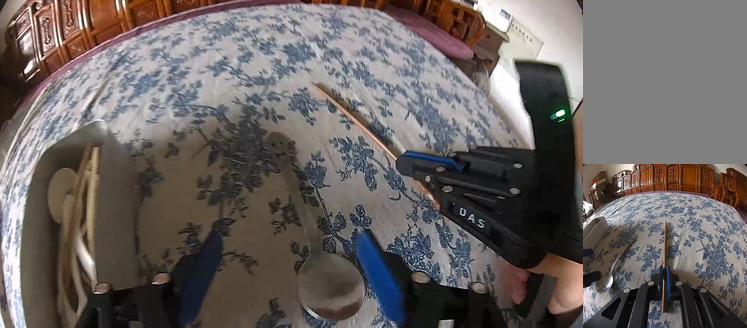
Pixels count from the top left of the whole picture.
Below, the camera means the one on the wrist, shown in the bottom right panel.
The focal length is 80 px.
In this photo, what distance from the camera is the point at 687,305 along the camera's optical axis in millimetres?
47

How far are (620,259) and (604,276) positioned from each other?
5.6 centimetres

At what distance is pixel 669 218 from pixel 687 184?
3.270 ft

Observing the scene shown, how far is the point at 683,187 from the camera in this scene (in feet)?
2.73

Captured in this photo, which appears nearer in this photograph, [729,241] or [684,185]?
[729,241]

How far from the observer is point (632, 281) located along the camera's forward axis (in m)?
0.12

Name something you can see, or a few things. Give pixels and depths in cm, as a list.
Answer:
- wooden chopstick [665,242]: 16.2 cm

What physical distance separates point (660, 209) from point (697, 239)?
0.18 metres

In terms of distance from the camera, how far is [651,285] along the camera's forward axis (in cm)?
7.3

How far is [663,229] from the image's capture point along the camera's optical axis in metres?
0.20

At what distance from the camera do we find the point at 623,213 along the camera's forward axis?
0.30 metres

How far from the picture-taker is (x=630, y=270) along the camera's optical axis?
0.430ft

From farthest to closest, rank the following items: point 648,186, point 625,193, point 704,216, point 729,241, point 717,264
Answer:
point 625,193, point 648,186, point 704,216, point 729,241, point 717,264

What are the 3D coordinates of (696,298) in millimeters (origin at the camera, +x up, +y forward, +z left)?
(-55, 63, -33)

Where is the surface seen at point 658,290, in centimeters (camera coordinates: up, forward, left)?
(-4.6, 7.1, 0.6)

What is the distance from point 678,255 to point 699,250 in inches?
1.77

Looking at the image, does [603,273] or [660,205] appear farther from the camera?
[660,205]

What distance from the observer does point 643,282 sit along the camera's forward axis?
0.12 meters
